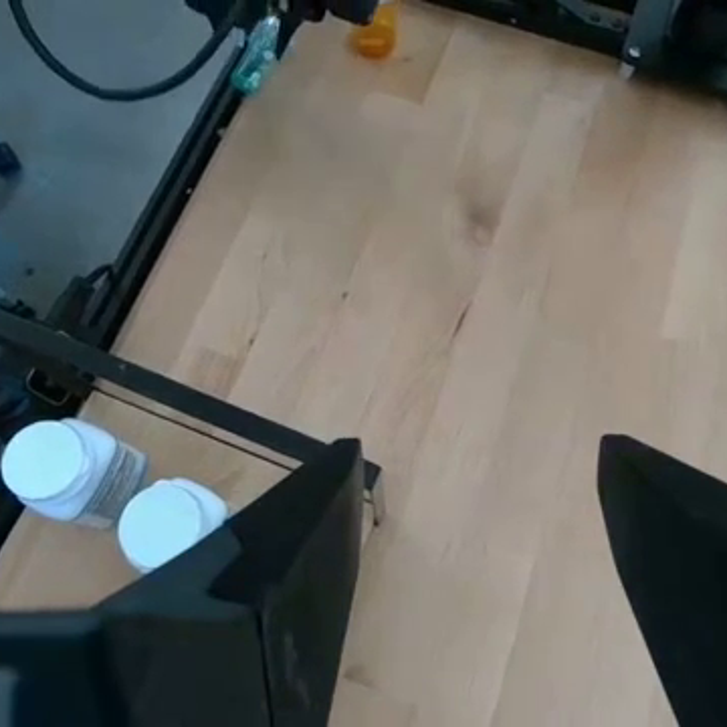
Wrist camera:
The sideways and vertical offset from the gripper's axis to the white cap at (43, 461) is 19.5 centimetres to the left and 10.2 centimetres down.
